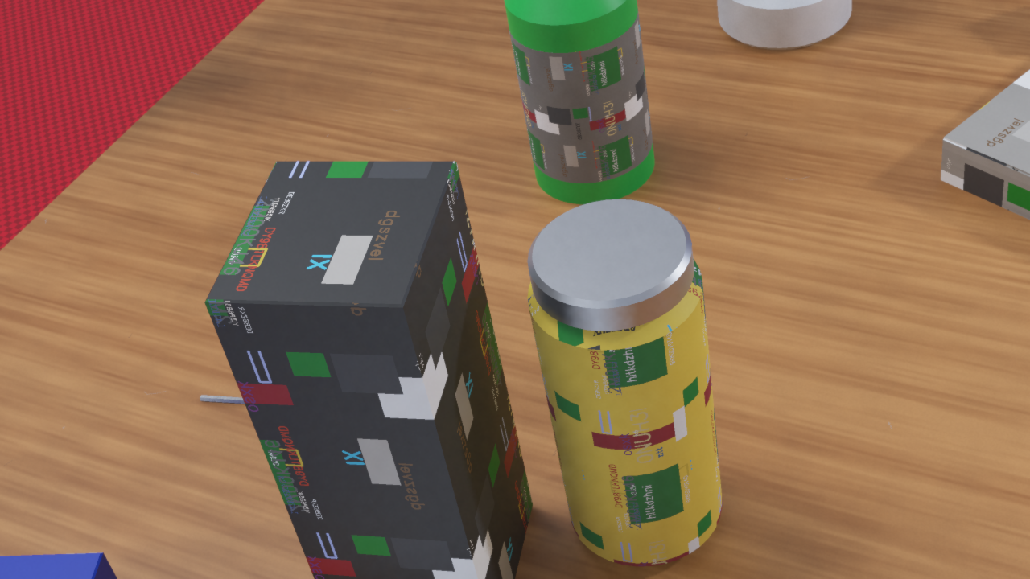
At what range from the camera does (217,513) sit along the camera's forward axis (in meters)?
0.677

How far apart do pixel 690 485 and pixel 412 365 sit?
0.153 meters

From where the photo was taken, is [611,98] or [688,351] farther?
[611,98]

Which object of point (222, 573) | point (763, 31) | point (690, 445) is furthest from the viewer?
point (763, 31)

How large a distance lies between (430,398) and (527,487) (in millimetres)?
151

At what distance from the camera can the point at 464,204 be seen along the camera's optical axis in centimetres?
53.6

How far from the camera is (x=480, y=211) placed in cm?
81.4

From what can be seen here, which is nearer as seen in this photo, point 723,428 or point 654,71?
point 723,428

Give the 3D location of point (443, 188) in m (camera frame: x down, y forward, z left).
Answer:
(-0.035, 0.513, 0.025)

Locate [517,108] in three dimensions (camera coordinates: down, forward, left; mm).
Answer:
(-109, 883, -1)

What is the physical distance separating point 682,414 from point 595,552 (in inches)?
3.62

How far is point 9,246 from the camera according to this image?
857 mm

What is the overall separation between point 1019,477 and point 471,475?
0.241 m

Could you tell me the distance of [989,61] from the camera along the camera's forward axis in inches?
33.30

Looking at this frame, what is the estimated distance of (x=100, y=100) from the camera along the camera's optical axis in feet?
7.657

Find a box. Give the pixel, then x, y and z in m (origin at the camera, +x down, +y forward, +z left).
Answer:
(375, 371), at (0.028, 0.495, 0.047)

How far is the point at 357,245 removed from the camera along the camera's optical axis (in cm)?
49.7

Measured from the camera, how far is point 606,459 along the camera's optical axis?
56.9cm
